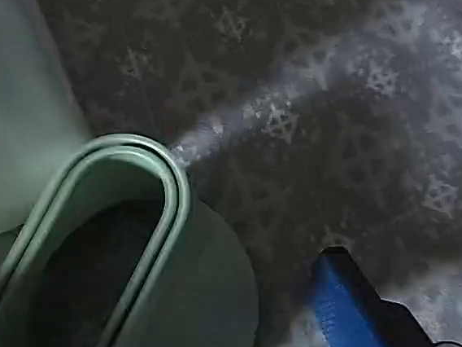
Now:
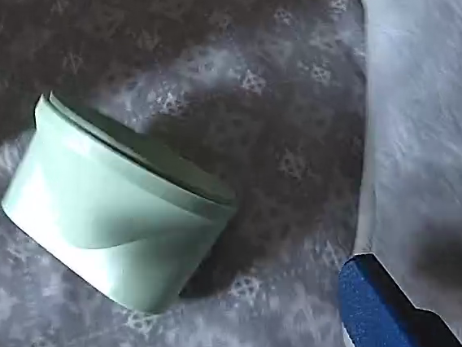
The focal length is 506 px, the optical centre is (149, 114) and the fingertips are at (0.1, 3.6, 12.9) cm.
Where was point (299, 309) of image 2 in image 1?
out of view
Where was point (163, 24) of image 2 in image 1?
out of view
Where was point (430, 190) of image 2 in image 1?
out of view
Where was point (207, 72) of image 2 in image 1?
[407, 33]
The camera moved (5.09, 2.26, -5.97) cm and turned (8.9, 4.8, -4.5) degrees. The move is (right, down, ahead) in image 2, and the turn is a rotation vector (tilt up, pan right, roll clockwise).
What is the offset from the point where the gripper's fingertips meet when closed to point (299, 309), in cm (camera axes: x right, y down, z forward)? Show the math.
In image 1: out of view, so can't triangulate
Depth by eye: about 16.5 cm
Right of the camera: about 5.3 cm
Down from the camera: about 6.9 cm
Offset = (right, down, depth) - fingertips = (5.3, 6.9, 16.5) - (0.1, 3.6, 12.9) = (5.2, 3.3, 3.6) cm
Would closing now pinch that exact spot? no
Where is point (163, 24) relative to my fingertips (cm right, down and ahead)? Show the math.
In image 1: out of view, so can't triangulate
Depth by eye: about 24.6 cm
Right of the camera = (x - centre x) * depth / focal length = (163 - 149) * 24.6 / 506 = 0.7 cm
Down from the camera = (y - centre y) * depth / focal length = (24 - 114) * 24.6 / 506 = -4.4 cm
Offset = (right, down, depth) - fingertips = (0.7, -4.4, 24.6) - (0.1, 3.6, 12.9) = (0.6, -8.0, 11.7) cm
Would closing now pinch that exact spot? no
